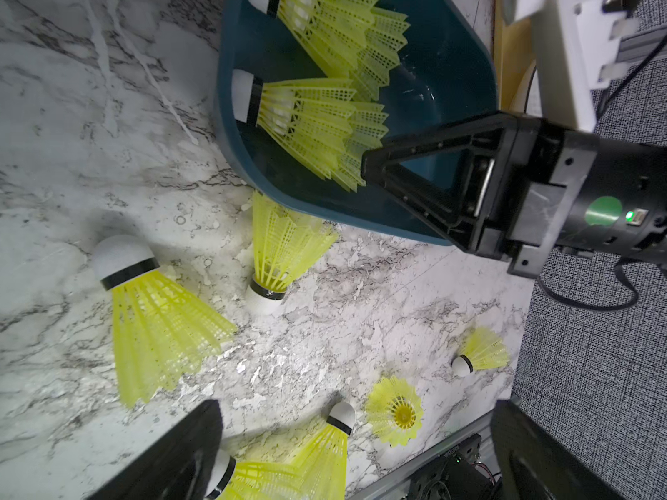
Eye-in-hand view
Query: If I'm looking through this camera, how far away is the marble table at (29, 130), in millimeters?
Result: 142 millimeters
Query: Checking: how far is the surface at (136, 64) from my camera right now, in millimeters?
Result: 160 millimeters
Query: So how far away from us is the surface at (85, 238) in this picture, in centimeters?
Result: 16.0 centimeters
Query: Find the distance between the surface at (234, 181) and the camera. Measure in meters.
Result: 0.197 meters
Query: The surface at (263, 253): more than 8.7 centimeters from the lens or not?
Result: yes
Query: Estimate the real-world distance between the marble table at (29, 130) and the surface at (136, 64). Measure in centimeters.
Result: 5.8 centimeters
